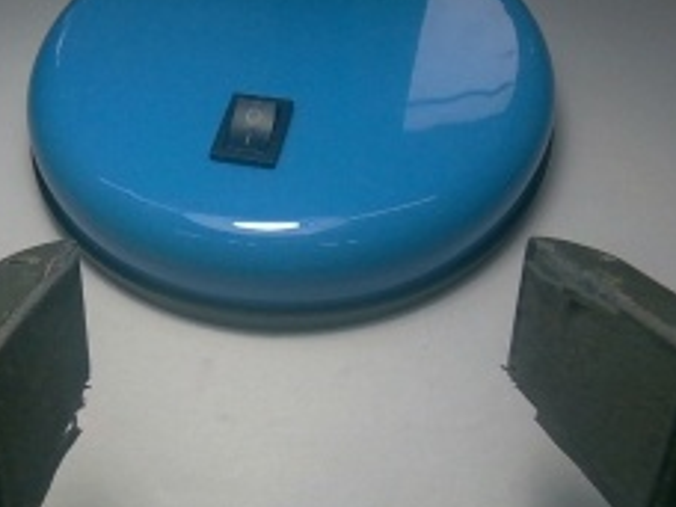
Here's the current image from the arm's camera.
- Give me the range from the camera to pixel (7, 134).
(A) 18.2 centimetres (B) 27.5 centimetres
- (A) 18.2 centimetres
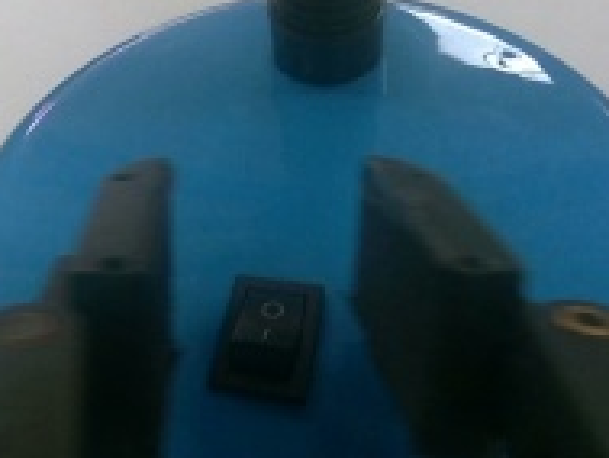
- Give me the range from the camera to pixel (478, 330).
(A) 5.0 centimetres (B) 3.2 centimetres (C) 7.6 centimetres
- (C) 7.6 centimetres
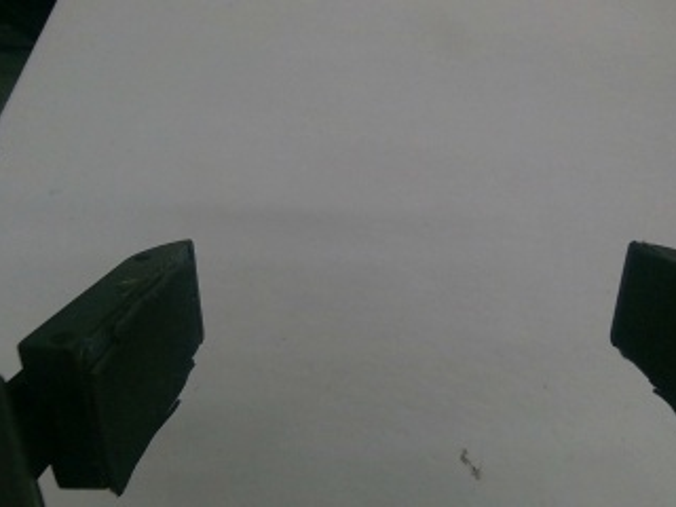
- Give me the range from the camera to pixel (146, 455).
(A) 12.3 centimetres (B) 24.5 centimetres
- (A) 12.3 centimetres
